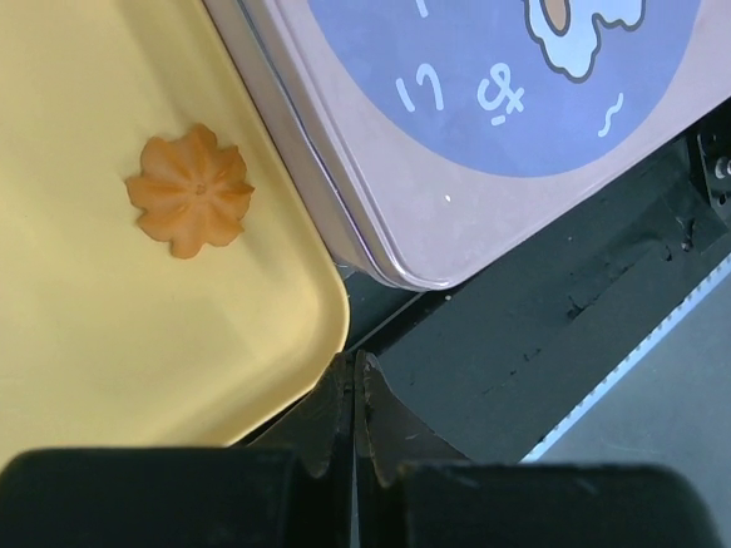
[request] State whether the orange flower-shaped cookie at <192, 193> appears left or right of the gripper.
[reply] left
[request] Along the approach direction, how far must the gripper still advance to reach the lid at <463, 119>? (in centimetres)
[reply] 5.5 cm
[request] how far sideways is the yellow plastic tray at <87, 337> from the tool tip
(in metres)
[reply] left by 0.095 m
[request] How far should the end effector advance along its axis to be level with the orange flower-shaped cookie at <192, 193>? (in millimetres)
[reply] 54 mm
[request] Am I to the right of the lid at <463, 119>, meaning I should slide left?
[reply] no
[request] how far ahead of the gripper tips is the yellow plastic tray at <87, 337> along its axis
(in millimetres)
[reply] 19 mm
